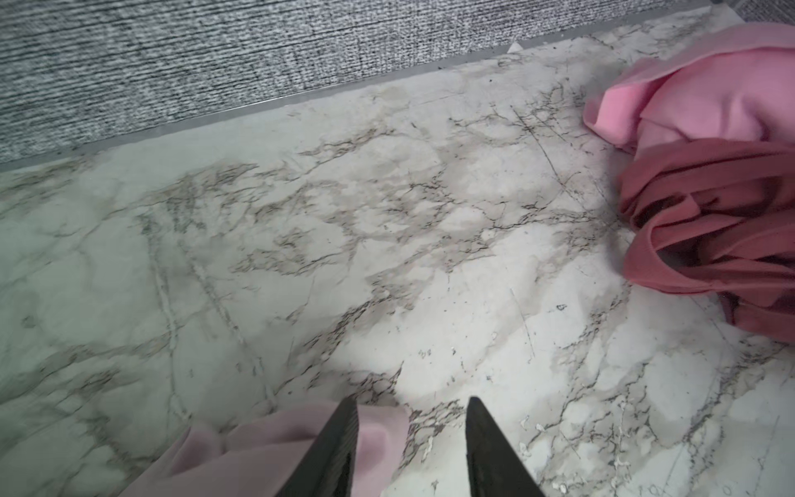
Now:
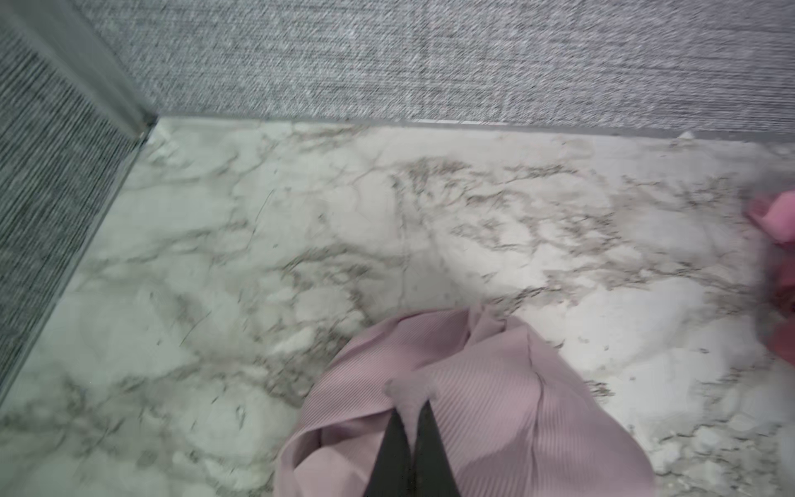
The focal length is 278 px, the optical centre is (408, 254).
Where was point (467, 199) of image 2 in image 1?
[255, 214]
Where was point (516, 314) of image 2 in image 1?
[336, 355]
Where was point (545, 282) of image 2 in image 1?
[371, 293]
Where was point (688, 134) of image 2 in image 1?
[516, 46]
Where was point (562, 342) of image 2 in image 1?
[399, 367]
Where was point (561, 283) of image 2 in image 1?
[391, 287]
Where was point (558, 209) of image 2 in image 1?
[377, 187]
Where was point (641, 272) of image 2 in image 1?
[483, 235]
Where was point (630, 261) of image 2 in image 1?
[469, 225]
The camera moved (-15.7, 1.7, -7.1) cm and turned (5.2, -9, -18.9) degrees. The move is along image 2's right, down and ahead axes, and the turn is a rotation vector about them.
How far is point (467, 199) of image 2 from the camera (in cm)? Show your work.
Match in image 1: (255, 214)
Lens distortion: small
Without the rotation = (255, 214) rotated by (-5.2, 9, 18.9) degrees = (324, 204)
Parallax in x = 324 − 467 = -143 px
Pixels from centre = 324 − 408 = -84 px
Depth = (focal length × move right − pixels from centre × move ahead) / parallax = (278 × (-15.7) − (-84) × (-7.1)) / (-143) = (-4364.6 − 596.4) / (-143) = -4961 / (-143) = 34.7 cm
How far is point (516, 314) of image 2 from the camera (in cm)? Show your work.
Match in image 1: (336, 355)
Lens distortion: small
Without the rotation = (336, 355) rotated by (-5.2, 9, 18.9) degrees = (346, 358)
Parallax in x = 346 − 516 = -170 px
Pixels from centre = 346 − 408 = -62 px
Depth = (focal length × move right − pixels from centre × move ahead) / parallax = (278 × (-15.7) − (-62) × (-7.1)) / (-170) = (-4364.6 − 440.2) / (-170) = -4804.8 / (-170) = 28.3 cm
